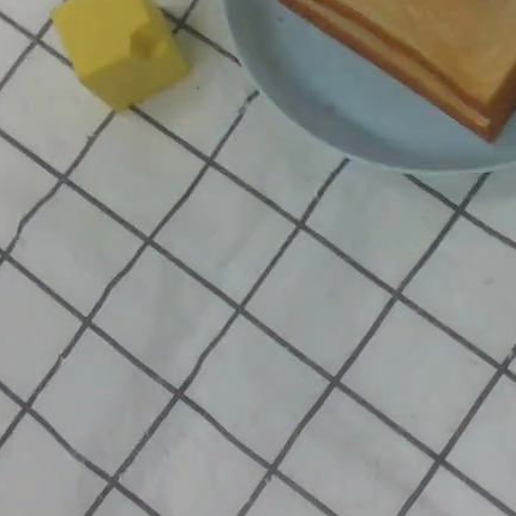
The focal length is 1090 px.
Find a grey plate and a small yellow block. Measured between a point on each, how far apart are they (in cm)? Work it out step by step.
Grey plate: pixel (346, 102), depth ≈ 43.0 cm
Small yellow block: pixel (111, 24), depth ≈ 41.9 cm
Offset in the image plane ≈ 9.5 cm
Depth offset = 43.0 − 41.9 = 1.1 cm
Total distance = √(offset in the image plane² + depth offset²) = √(9.5² + 1.1²) = 9.6 cm
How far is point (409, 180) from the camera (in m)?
0.42
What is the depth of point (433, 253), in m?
0.41
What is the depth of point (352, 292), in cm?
41.2
